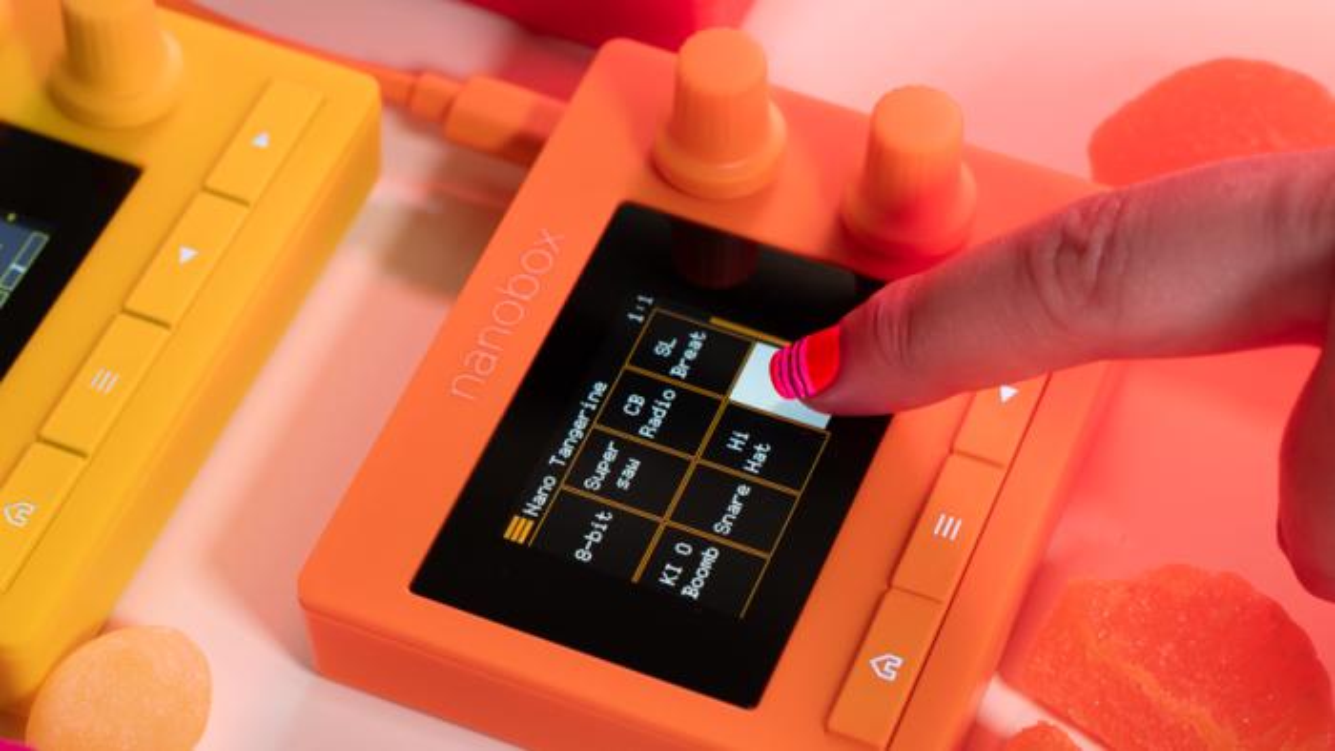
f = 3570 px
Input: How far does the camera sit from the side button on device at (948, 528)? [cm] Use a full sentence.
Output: The side button on device at (948, 528) is at a depth of 35.9 centimeters.
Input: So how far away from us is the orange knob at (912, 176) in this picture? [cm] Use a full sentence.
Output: Measured from the camera, the orange knob at (912, 176) is 37.0 centimeters away.
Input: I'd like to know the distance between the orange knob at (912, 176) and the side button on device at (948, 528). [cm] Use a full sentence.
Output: The Euclidean distance from the orange knob at (912, 176) to the side button on device at (948, 528) measures 3.8 centimeters.
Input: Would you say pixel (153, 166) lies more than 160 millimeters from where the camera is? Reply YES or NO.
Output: YES
